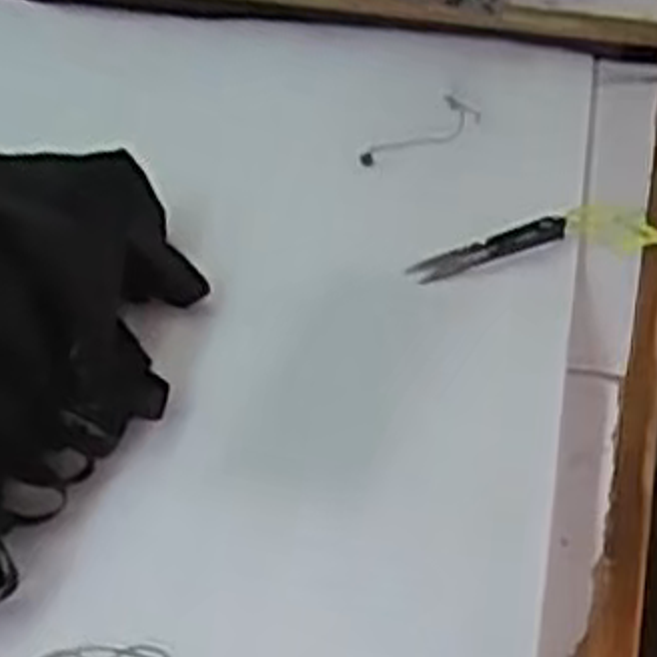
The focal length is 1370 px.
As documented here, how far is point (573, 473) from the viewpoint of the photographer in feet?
2.08

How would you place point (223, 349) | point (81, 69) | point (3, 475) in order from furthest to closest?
point (81, 69) → point (223, 349) → point (3, 475)

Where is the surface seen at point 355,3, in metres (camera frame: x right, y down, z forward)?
(0.019, -0.219, 0.938)

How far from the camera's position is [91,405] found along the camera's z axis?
2.093 feet

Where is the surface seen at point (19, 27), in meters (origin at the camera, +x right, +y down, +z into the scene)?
(-0.192, -0.188, 0.891)

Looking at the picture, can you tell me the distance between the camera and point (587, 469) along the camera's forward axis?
2.088ft

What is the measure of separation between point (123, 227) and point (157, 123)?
11.4cm

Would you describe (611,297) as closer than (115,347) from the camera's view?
No

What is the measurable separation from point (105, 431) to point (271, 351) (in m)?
0.10

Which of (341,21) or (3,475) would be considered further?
(341,21)

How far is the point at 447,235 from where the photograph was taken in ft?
2.80

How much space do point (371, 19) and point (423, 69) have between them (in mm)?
88

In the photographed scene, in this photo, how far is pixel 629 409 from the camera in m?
0.67

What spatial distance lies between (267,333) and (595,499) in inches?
7.66

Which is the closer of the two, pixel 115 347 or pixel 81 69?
pixel 115 347

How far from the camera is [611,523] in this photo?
0.61m

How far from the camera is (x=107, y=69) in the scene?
33.36 inches

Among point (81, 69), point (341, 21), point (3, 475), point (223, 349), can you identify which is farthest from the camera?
point (341, 21)

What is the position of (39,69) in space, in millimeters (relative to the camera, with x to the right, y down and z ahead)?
(-171, -154, 848)

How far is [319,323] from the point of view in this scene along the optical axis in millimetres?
728

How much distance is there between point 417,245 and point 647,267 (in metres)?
0.14

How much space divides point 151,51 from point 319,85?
115 mm

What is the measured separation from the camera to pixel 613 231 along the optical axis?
779 mm
